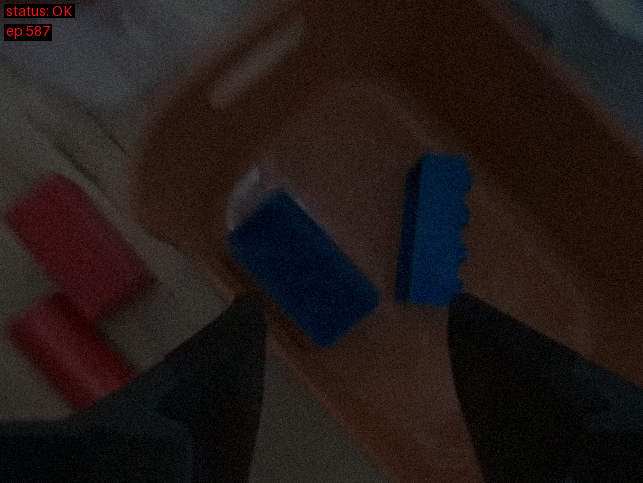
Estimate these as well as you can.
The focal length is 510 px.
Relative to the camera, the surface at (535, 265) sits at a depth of 244 millimeters.
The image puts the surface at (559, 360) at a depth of 75 millimeters.
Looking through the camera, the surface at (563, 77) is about 185 millimeters away.
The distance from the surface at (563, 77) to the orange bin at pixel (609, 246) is 79 millimeters.
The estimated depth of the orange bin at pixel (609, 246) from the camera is 220 millimeters.
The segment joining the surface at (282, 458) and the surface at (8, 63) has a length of 235 millimeters.
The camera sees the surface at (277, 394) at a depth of 234 millimeters.
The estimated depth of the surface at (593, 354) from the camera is 234 millimeters.
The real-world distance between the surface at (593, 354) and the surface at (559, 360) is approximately 185 millimeters.
